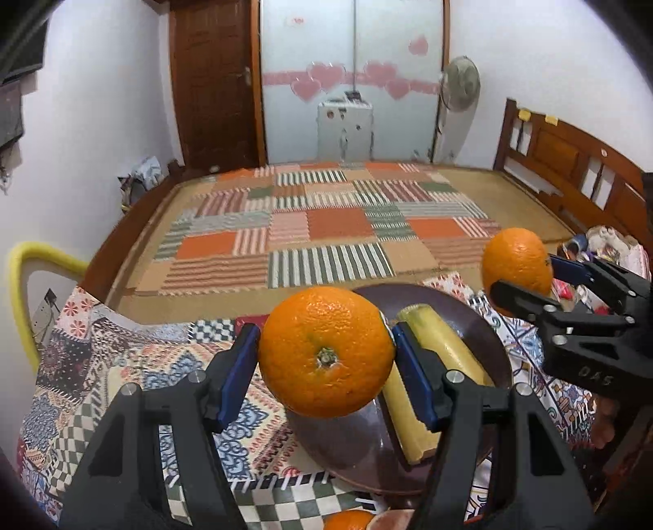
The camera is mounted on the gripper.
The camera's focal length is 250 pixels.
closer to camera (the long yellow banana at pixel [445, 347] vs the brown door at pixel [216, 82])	the long yellow banana
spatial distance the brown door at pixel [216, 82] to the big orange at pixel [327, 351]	262.3 cm
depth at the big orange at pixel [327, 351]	9.1 cm
